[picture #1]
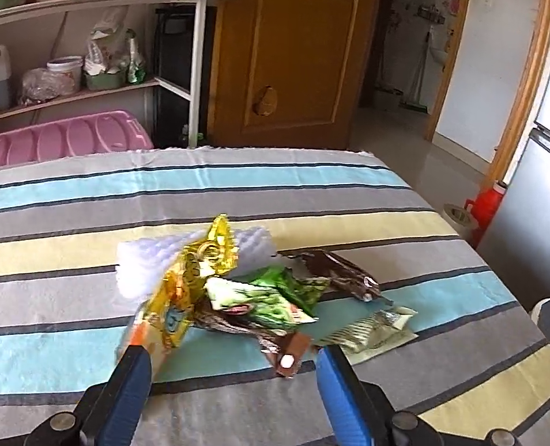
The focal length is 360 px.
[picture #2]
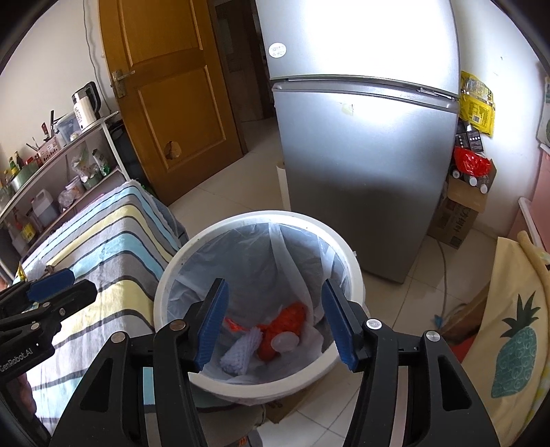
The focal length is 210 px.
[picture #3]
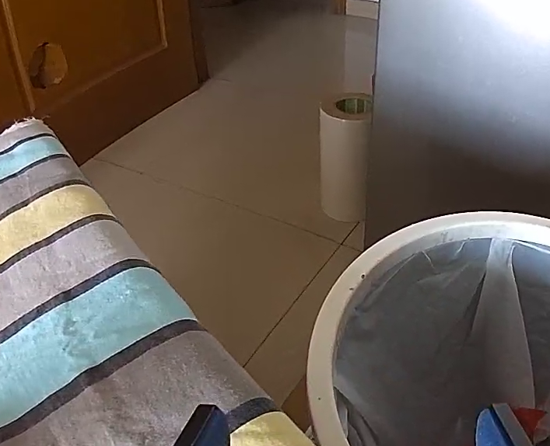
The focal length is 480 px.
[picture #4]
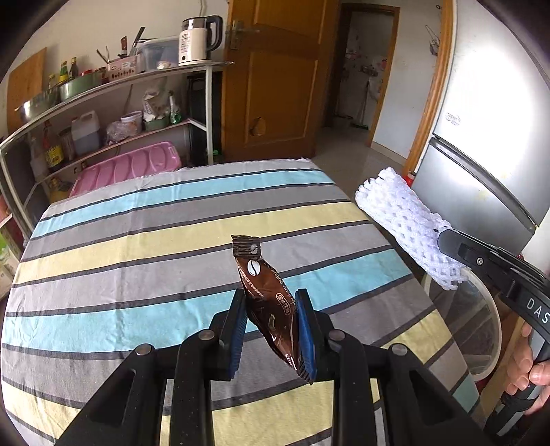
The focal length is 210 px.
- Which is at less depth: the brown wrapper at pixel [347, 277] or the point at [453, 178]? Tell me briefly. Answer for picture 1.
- the brown wrapper at pixel [347, 277]
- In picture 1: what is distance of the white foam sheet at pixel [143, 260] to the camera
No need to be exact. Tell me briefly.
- Close to 21 cm.
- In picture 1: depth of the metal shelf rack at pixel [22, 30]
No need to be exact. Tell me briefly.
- Estimated at 85 cm.
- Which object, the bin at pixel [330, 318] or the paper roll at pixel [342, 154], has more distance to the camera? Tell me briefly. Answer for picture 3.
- The paper roll lies farther out.
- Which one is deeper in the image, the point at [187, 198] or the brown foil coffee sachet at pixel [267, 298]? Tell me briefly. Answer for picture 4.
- The point at [187, 198] is the farther one.
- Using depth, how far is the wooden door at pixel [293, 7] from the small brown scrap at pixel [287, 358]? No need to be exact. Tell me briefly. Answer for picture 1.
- It comes to 129 cm.
